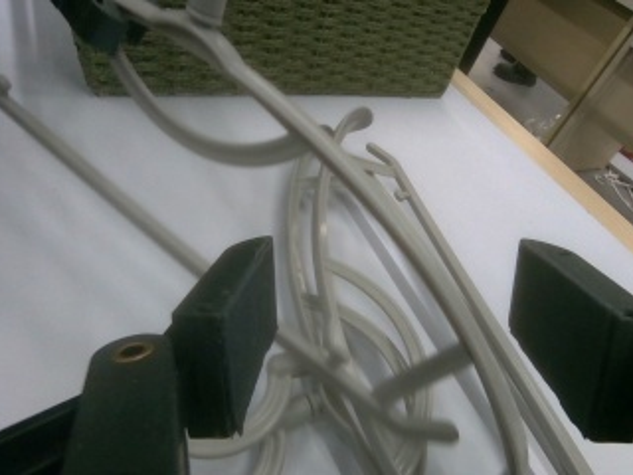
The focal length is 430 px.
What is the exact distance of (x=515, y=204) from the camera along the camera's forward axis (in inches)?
15.50

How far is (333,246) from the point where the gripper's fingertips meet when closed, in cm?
18.9

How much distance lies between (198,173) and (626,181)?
2282mm

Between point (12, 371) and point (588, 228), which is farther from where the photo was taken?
point (588, 228)

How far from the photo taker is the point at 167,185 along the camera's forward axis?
30.1cm

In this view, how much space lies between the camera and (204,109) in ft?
1.211

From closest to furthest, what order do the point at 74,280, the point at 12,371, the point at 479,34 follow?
the point at 12,371, the point at 74,280, the point at 479,34

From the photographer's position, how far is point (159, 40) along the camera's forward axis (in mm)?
335

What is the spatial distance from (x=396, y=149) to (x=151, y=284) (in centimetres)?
25.6

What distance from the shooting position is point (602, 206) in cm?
46.8

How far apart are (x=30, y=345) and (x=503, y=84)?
2.572m

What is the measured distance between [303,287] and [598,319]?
205mm

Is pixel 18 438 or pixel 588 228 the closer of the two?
pixel 18 438

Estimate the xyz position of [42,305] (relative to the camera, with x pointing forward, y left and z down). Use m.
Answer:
(0.225, 0.135, 0.034)

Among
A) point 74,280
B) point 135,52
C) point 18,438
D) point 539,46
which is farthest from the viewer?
point 539,46

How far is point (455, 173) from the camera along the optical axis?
0.404m

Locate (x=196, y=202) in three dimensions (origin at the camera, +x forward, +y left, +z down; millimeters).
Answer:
(296, 79, -23)

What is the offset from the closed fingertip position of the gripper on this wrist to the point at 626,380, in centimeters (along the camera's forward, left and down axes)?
(-4.5, -3.2, 1.7)

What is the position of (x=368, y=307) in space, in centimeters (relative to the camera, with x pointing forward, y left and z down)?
(27.2, -3.4, 4.5)

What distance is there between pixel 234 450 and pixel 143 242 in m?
0.134

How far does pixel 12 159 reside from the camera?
28.4cm

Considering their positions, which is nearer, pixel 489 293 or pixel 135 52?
pixel 489 293

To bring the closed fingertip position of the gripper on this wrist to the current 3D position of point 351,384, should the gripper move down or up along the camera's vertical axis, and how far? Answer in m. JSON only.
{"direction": "down", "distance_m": 0.064}

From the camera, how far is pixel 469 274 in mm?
314

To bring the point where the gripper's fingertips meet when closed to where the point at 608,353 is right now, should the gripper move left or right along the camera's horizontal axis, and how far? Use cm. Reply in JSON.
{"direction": "right", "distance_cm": 2.8}

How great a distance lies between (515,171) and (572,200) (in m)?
0.067

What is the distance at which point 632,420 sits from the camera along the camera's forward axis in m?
0.067
